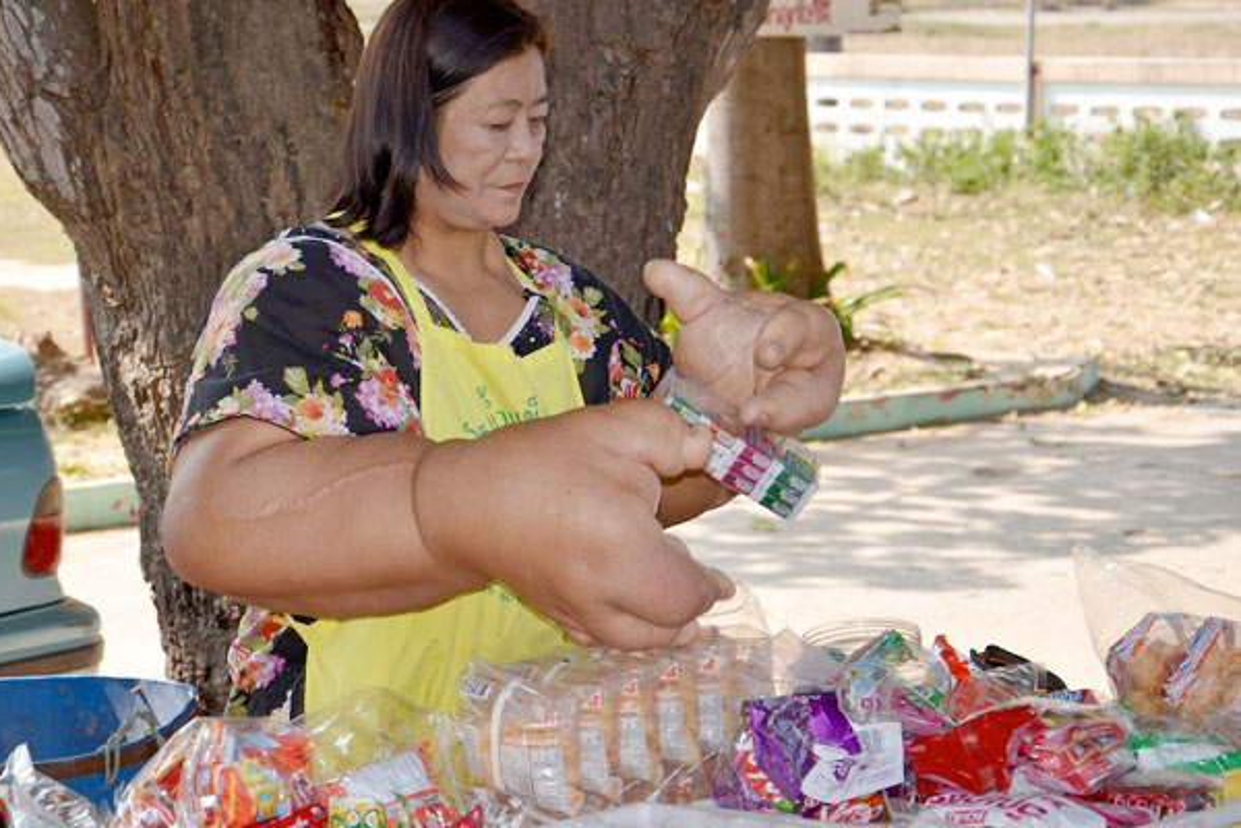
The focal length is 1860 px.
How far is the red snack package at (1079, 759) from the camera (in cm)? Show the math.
Opposite edges: (1008, 753), (1133, 754)
Real size ≈ 14.5 cm
Apparent size = √((1133 − 1008)² + (754 − 753)²) = 125 px
Distance from the camera = focal length × real size / apparent size = 1860 × 14.5 / 125 = 215.8 cm
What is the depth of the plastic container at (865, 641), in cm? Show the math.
Opposite edges: (807, 644), (922, 632)
Real size ≈ 16.4 cm
Apparent size = √((922 − 807)² + (644 − 632)²) = 116 px
Distance from the camera = focal length × real size / apparent size = 1860 × 16.4 / 116 = 263.0 cm
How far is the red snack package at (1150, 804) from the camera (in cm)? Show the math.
Opposite edges: (1084, 801), (1217, 802)
Real size ≈ 15.2 cm
Apparent size = √((1217 − 1084)² + (802 − 801)²) = 133 px
Distance from the camera = focal length × real size / apparent size = 1860 × 15.2 / 133 = 212.6 cm
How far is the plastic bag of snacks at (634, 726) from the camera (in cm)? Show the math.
Opposite edges: (460, 728), (770, 681)
Real size ≈ 35.7 cm
Apparent size = √((770 − 460)² + (728 − 681)²) = 314 px
Distance from the camera = focal length × real size / apparent size = 1860 × 35.7 / 314 = 211.5 cm
